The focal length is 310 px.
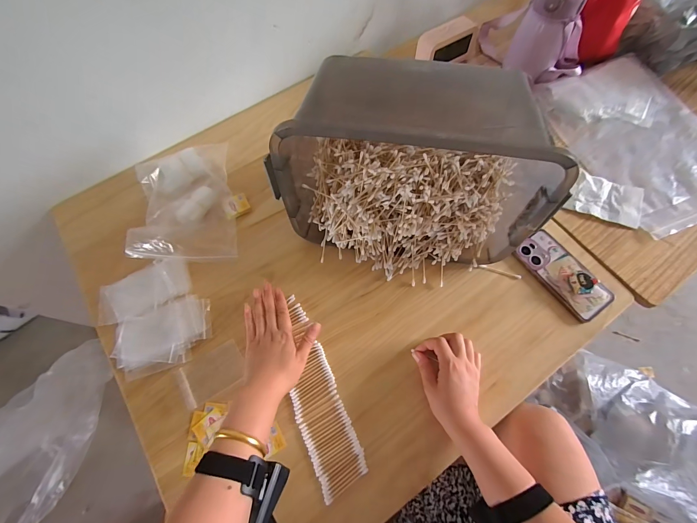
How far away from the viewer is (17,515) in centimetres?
80.8

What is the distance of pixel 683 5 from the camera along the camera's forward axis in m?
0.67

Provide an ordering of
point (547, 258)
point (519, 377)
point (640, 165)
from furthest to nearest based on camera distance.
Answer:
point (640, 165)
point (547, 258)
point (519, 377)

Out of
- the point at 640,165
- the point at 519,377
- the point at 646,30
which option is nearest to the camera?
the point at 519,377

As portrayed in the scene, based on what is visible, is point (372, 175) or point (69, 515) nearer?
point (372, 175)

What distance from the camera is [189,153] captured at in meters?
0.60

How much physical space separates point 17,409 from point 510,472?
114.3 cm

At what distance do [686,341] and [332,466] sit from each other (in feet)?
4.06

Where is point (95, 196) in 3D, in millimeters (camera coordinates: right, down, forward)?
(-493, -127, 596)

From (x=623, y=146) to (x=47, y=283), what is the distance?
5.359ft

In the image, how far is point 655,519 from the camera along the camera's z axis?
2.204 feet

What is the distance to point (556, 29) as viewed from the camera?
0.62 meters

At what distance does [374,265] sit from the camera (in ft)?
1.76

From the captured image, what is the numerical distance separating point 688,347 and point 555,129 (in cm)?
91.1

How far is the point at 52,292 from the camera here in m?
1.02

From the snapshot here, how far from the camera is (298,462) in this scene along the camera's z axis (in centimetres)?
43.8

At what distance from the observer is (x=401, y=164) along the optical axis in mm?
482

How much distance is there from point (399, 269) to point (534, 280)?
0.761ft

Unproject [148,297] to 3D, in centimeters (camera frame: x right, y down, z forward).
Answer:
(-33.5, 6.1, 51.2)

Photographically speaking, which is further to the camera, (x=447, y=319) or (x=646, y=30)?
(x=646, y=30)

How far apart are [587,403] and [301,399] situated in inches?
27.71

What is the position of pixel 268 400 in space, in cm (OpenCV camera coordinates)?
(-10.2, 17.8, 39.3)

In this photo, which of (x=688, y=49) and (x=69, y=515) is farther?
(x=69, y=515)
